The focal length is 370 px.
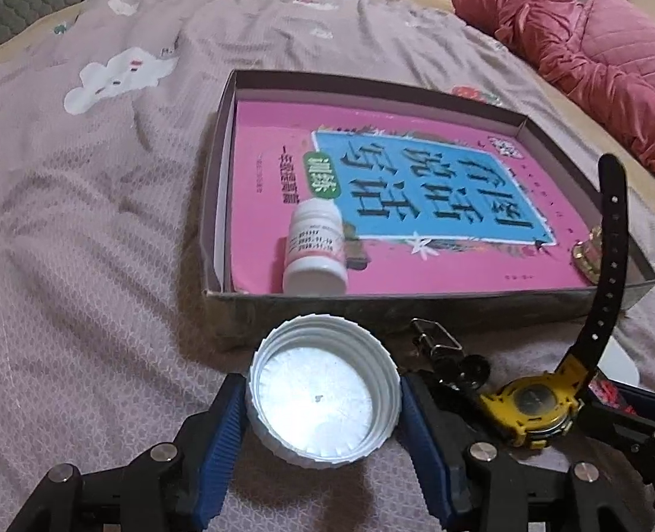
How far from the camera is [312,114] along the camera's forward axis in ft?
0.93

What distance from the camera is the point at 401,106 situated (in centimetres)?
30.9

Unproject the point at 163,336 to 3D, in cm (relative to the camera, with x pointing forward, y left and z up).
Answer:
(14.3, 7.0, -3.0)

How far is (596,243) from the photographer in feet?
0.68

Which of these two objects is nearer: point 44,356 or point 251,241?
point 44,356

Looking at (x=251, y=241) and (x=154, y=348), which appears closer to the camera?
(x=154, y=348)

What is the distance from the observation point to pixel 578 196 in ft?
0.89

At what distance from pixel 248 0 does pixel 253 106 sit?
445mm

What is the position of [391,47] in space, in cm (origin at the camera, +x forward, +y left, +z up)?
(46.6, -9.5, 32.7)

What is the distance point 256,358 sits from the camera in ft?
0.36

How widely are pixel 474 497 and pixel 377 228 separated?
15.9cm

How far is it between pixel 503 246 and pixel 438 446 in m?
0.17

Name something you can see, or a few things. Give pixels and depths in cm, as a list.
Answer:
- white ribbed bottle cap (323,398): 11.5 cm
- small white pill bottle (316,247): 15.0 cm

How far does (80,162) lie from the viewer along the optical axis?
0.673 ft

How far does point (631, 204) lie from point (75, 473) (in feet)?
1.79

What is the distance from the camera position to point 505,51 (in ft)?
2.00

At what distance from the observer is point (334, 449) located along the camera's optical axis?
10.3 centimetres

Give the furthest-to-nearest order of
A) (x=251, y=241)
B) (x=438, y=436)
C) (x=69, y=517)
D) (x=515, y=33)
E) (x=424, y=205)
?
(x=515, y=33) → (x=424, y=205) → (x=251, y=241) → (x=438, y=436) → (x=69, y=517)
